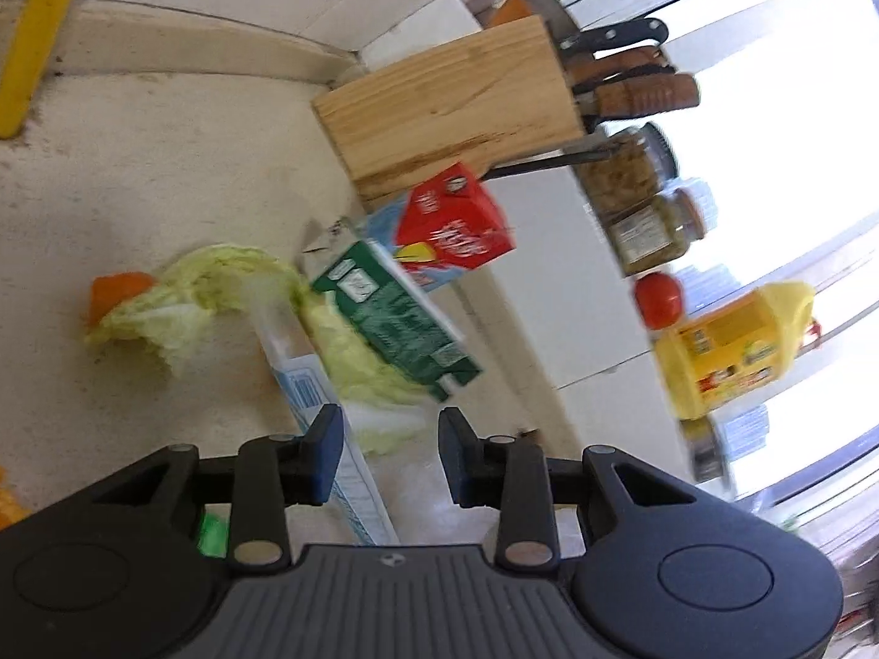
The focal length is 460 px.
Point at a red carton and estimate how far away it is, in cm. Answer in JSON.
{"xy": [444, 227], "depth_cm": 29.5}
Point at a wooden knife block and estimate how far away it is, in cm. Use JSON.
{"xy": [486, 99], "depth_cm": 33.0}
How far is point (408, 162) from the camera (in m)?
0.369
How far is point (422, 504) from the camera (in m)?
0.276
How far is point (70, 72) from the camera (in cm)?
17.1
